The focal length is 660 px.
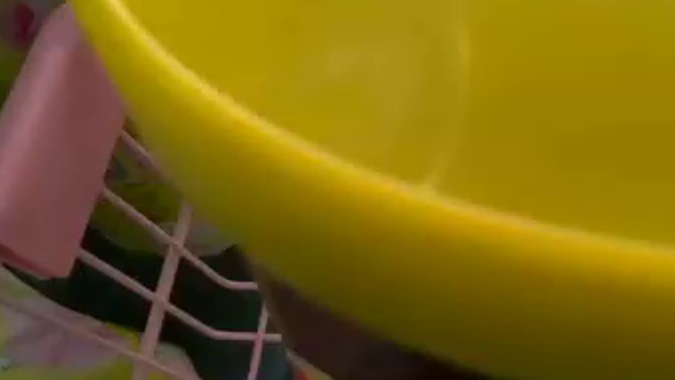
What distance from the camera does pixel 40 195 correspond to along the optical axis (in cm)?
17.4

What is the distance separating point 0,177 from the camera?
16.7 centimetres

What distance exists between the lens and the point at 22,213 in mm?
169

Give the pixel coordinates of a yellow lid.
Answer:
(588, 121)

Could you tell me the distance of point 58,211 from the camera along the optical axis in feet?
0.583
